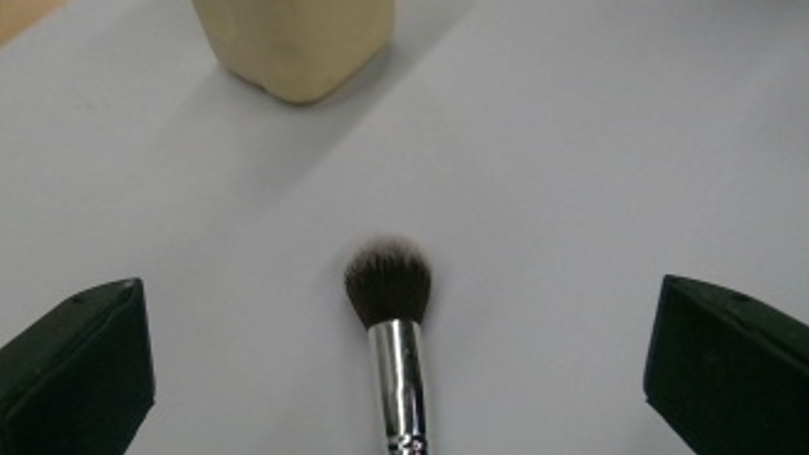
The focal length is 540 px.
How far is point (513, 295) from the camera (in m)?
0.213
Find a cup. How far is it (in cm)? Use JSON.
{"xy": [295, 25], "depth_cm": 23.4}
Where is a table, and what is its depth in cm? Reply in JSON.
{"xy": [617, 157], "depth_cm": 24.1}
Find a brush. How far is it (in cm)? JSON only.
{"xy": [402, 379], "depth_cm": 18.4}
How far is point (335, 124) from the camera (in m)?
0.272
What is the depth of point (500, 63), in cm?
28.0
